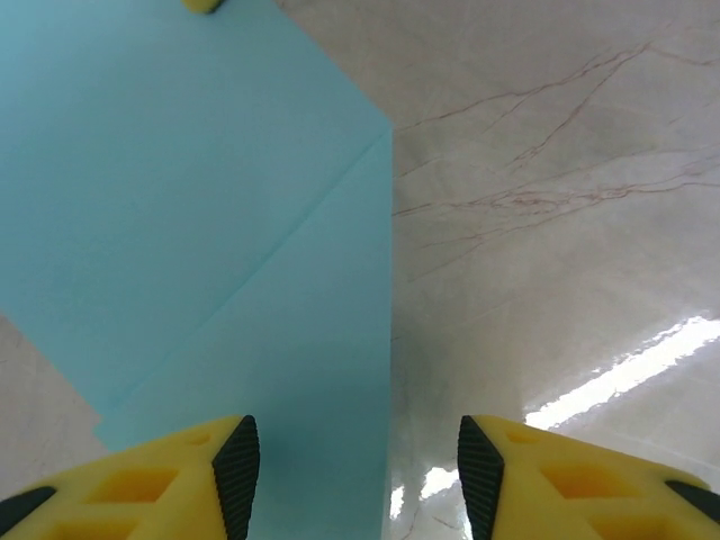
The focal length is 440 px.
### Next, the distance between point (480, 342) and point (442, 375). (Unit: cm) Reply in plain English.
Point (480, 342) and point (442, 375) are 1.4 cm apart.

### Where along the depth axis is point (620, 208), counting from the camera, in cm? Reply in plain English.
The depth at point (620, 208) is 11.6 cm.

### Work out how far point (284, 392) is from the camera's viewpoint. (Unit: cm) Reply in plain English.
The range from the camera to point (284, 392) is 13.1 cm.

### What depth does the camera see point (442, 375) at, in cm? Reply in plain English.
The range from the camera to point (442, 375) is 12.4 cm.

